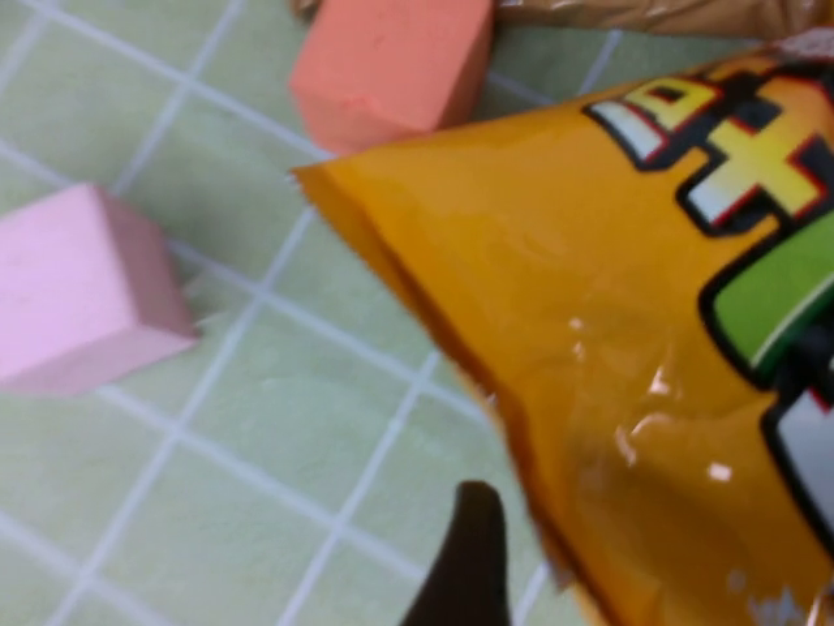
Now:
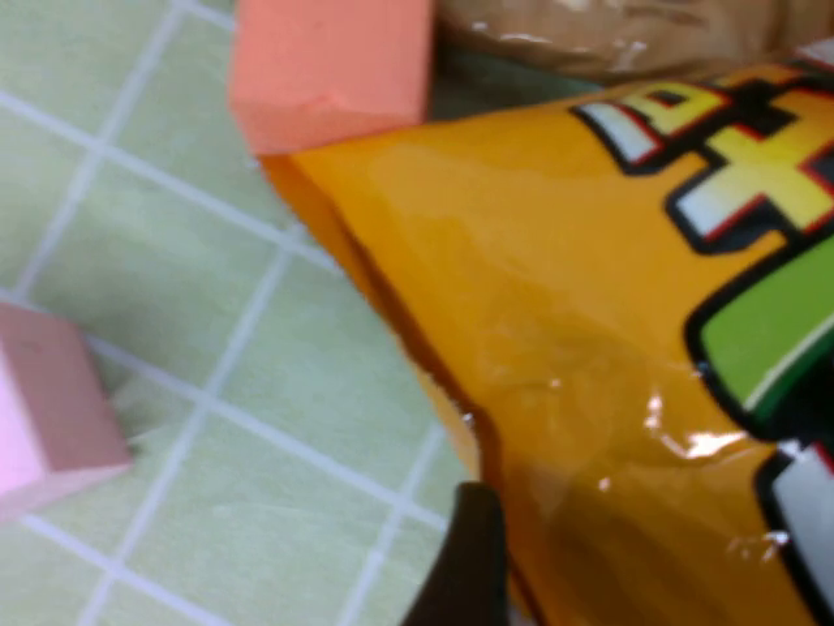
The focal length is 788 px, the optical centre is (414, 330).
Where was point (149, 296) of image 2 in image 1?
[218, 205]
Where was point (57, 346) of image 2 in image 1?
[144, 234]
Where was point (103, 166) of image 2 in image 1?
[187, 98]
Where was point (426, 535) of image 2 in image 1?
[440, 409]
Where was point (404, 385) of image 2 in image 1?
hidden
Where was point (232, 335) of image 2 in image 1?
[285, 240]
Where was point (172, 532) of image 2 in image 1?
[228, 398]
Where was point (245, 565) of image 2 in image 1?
[287, 428]
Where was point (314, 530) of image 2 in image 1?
[346, 403]
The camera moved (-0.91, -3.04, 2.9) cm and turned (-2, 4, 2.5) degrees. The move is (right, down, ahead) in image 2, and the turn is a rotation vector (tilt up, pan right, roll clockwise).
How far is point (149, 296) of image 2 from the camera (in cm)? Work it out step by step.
Match in image 1: (218, 205)
Lens distortion: small
Without the rotation = (218, 205) rotated by (2, -4, -2.5) degrees = (151, 184)
Parallax in y = 184 - 296 = -112 px
Pixels from centre = 184 - 330 = -146 px
Depth = (focal length × move down - pixels from centre × move ahead) / parallax = (788 × (-3.04) - (-146) × 2.9) / (-112) = (-2395.52 - (-423.4)) / (-112) = -1972.12 / (-112) = 17.6 cm
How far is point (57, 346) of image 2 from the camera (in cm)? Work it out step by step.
Match in image 1: (144, 234)
Lens distortion: small
Without the rotation = (144, 234) rotated by (2, -4, -2.5) degrees = (75, 216)
Parallax in y = 216 - 346 = -130 px
Pixels from centre = 216 - 330 = -114 px
Depth = (focal length × move down - pixels from centre × move ahead) / parallax = (788 × (-3.04) - (-114) × 2.9) / (-130) = (-2395.52 - (-330.6)) / (-130) = -2064.92 / (-130) = 15.9 cm
